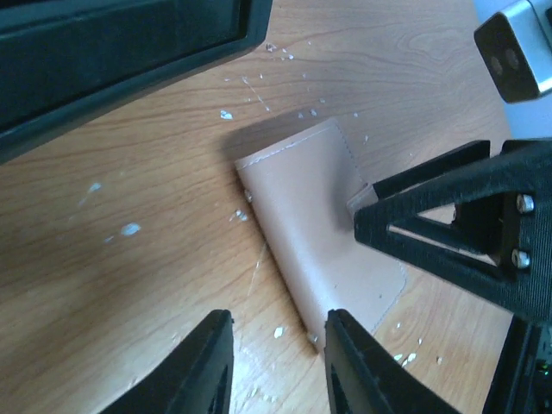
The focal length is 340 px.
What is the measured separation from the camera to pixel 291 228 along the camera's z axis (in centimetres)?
15.1

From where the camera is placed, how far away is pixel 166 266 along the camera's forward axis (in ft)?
0.41

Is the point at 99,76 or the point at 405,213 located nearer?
the point at 99,76

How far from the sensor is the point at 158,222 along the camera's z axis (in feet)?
0.41

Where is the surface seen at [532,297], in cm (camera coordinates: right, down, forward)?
(9.6, 3.3, 12.4)

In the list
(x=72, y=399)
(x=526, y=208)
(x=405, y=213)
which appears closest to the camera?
(x=72, y=399)

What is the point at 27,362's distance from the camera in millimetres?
93

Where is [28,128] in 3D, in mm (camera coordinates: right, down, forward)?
(-53, -17, 73)

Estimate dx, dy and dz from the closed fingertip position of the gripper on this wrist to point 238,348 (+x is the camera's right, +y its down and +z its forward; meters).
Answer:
(-0.016, 0.023, 0.043)

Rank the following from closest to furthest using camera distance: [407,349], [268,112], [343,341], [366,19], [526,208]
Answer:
[343,341] → [526,208] → [268,112] → [407,349] → [366,19]

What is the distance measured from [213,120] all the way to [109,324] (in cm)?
9.1

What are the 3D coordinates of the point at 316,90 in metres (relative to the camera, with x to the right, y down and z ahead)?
(0.026, -0.071, 0.204)

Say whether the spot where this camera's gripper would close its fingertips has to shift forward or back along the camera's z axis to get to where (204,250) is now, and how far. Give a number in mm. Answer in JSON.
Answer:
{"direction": "forward", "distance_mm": 41}

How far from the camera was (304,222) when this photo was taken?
15.5 cm

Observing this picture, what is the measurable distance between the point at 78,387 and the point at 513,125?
2.206 feet

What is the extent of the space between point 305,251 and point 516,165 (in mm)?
87

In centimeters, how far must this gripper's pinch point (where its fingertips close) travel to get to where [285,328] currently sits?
6.5

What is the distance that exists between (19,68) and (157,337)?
0.09m

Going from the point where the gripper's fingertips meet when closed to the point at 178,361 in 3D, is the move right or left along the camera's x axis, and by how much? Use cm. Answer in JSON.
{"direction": "left", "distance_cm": 2.0}

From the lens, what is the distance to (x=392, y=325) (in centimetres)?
21.6

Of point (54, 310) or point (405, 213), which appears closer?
point (54, 310)

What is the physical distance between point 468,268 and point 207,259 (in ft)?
0.35

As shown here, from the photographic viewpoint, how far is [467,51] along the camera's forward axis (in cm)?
43.6

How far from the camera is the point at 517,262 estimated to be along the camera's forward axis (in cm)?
12.6

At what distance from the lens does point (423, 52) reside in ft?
1.10

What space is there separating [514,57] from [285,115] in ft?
0.36

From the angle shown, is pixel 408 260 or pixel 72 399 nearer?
pixel 72 399
